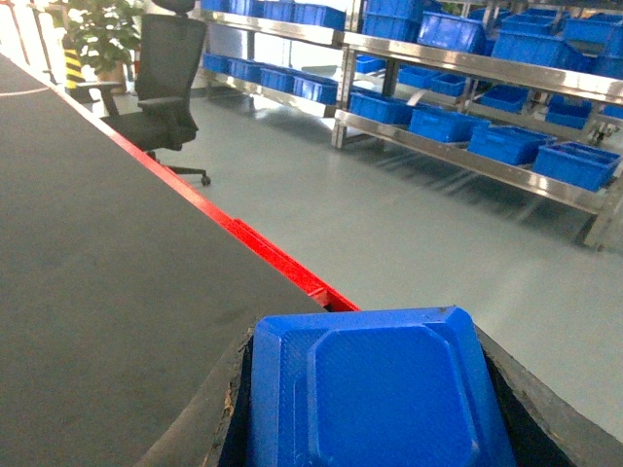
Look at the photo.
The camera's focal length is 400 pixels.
Q: How far is pixel (537, 169) away from pixel (128, 371)? (in cm) Roughly is fine.
A: 246
Q: How far is pixel (435, 359) away from pixel (468, 50)? (in cm) Roughly is fine.
A: 268
Q: How far is pixel (193, 429) away from pixel (77, 307)? (in cm) Roughly is fine.
A: 47
Q: Where along the depth axis is pixel (537, 169), counting from the camera? (in cm) Roughly is fine.
A: 229
Q: Pixel (52, 344): more than 70 centimeters from the lens or not? True or false?
A: False
